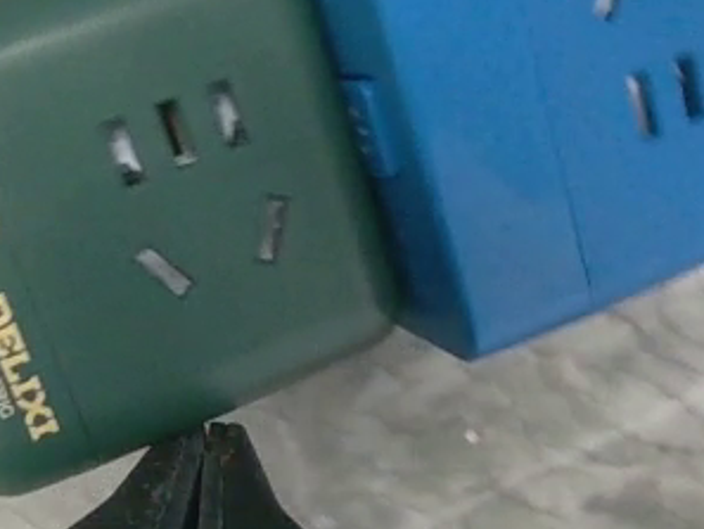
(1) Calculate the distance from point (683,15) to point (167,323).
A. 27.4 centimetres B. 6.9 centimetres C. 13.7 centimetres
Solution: B
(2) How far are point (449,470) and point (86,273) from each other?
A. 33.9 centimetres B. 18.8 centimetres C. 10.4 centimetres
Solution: C
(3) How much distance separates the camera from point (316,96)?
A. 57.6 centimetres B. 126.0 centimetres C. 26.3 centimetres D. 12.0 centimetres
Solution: D
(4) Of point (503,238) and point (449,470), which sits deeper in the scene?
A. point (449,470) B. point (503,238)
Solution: A
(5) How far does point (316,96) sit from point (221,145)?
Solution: 1.3 centimetres
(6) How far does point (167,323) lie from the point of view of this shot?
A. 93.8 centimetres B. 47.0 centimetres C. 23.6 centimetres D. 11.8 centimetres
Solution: D
